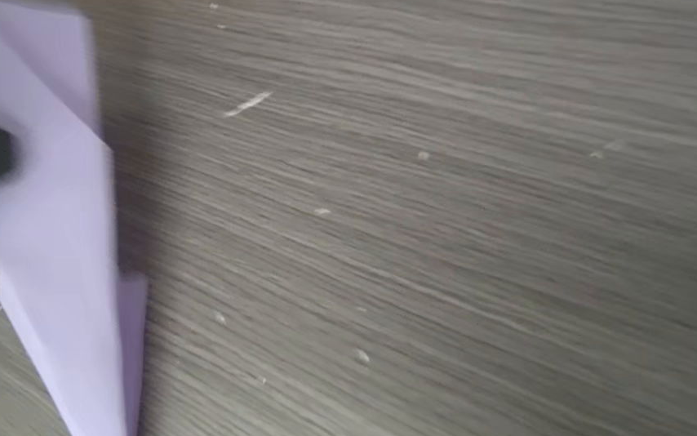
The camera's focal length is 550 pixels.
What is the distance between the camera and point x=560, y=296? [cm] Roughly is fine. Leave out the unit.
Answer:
17
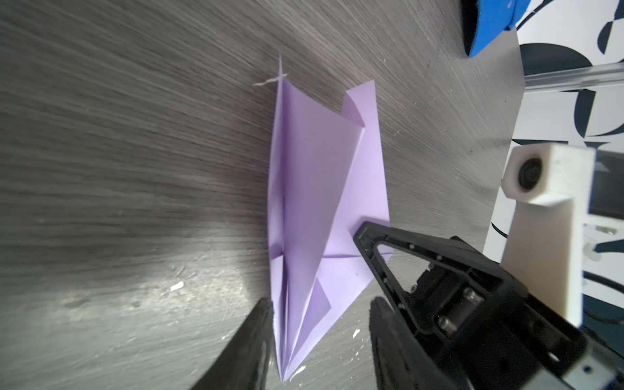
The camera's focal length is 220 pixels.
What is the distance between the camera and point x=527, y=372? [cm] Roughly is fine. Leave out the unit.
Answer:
10
